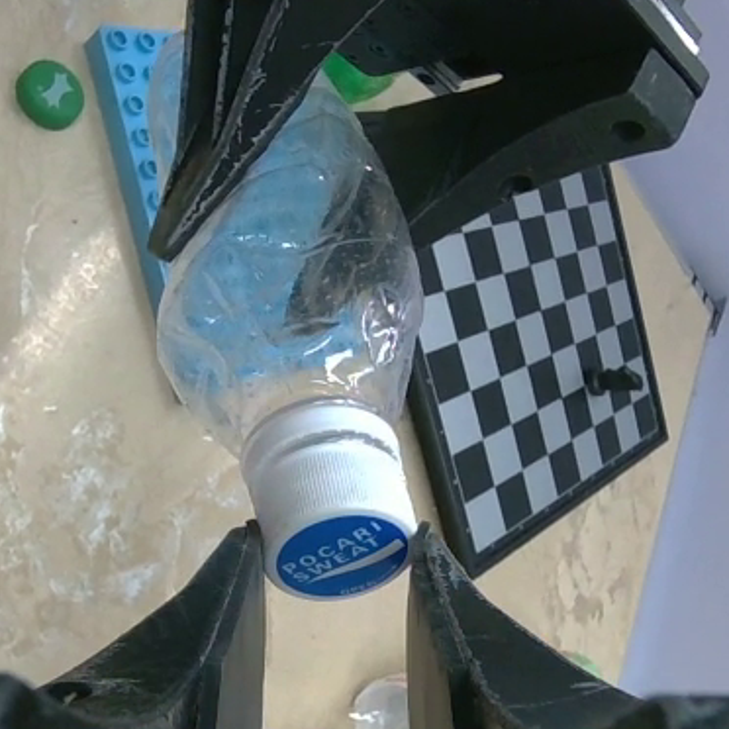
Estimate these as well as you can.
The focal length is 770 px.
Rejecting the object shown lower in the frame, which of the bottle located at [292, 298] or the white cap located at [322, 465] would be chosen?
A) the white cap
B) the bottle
B
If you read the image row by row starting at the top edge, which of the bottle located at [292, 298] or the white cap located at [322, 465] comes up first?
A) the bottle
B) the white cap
A
